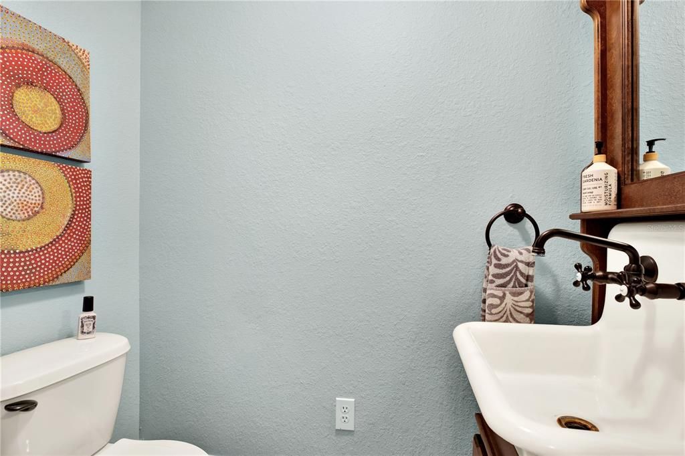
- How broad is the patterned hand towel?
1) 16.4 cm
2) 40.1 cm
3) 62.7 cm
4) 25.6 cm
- 1
